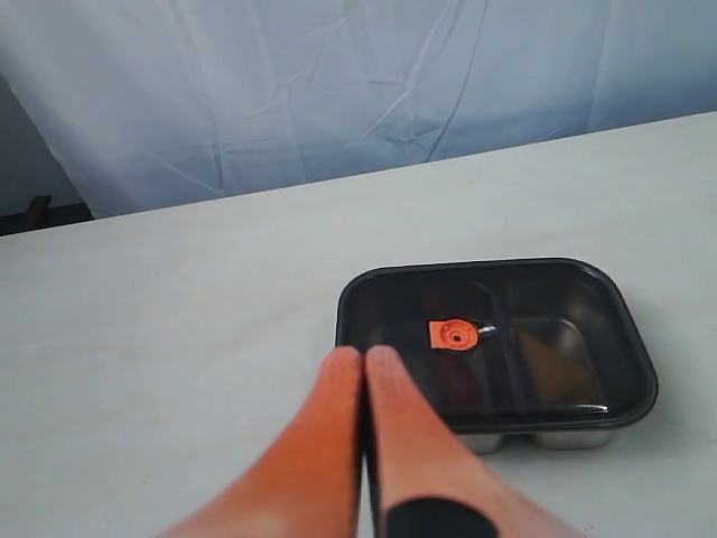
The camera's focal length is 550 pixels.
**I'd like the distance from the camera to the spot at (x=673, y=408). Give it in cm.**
43.1 cm

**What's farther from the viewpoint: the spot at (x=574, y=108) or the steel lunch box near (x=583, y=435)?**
the spot at (x=574, y=108)

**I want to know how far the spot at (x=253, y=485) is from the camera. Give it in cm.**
6.9 cm

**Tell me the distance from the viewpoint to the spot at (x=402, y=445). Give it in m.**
0.079 m

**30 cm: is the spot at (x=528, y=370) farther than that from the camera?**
yes

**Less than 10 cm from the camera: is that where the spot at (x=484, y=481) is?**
yes

